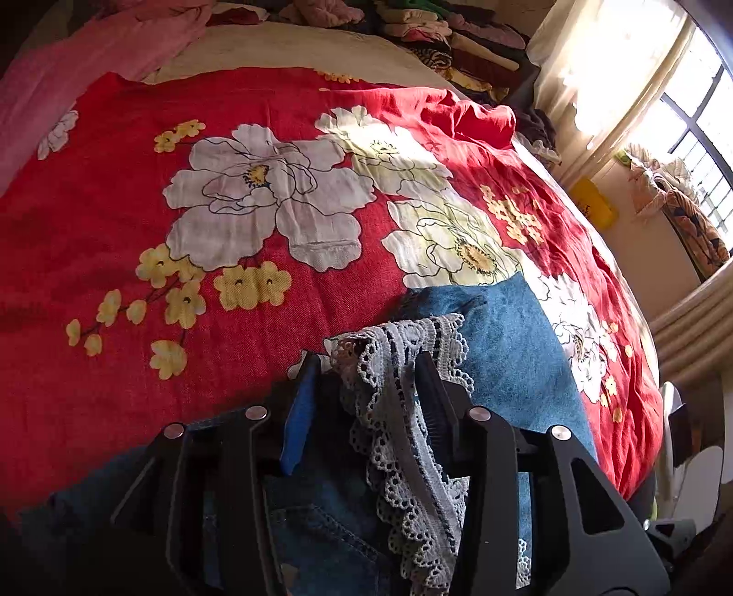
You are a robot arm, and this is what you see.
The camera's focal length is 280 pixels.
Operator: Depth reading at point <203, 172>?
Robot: About 17.6 cm.
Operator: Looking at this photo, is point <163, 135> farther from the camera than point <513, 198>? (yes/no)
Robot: No.
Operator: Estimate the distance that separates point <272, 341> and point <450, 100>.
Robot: About 43.3 cm.
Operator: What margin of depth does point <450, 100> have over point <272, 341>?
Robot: About 21.6 cm.
